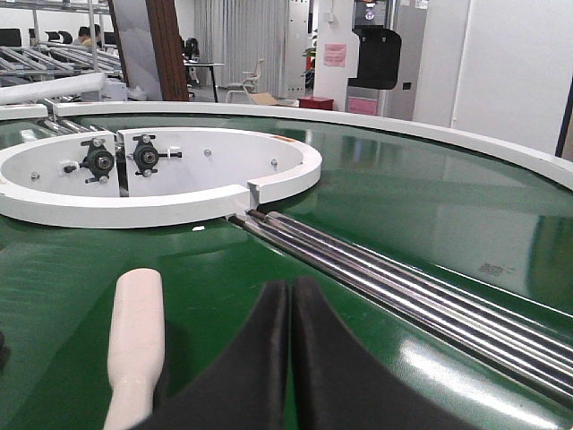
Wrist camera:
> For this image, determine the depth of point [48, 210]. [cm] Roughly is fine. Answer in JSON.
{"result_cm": 61}
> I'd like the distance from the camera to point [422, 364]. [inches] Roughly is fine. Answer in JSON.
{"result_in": 15}
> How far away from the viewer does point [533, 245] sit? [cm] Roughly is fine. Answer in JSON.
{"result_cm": 63}
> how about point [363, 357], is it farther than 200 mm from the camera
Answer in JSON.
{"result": false}
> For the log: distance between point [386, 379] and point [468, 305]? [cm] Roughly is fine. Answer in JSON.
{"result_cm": 44}
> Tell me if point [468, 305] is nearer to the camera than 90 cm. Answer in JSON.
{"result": true}
